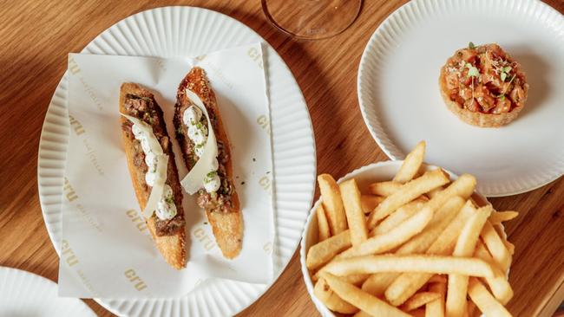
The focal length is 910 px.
1. Which is the far one, the savoury tartlet or the french fry near <410, 265>?
savoury tartlet
2. What's the depth of the toasted baguette slice near <222, 213> in this frame? (Unit: millimetres) Leave out the unit.
695
3. Give the 3D distance separating the surface at <495, 28> and the toasted baguette slice near <222, 213>. (Unit: millimetres) Leave out the unit.
264
4. Guess how far the surface at <495, 28> is from the lens. (Unit: millimetres) Leave out the unit.
731
5. Based on this photo, what's the distance between the french fry near <410, 265> and the savoury tartlet near <483, 86>? (Unit: millimetres) Leave out the unit.
196
6. Give me the range from the camera to the surface at <544, 238>. (Unit: millimetres) Leave out the unit.
683
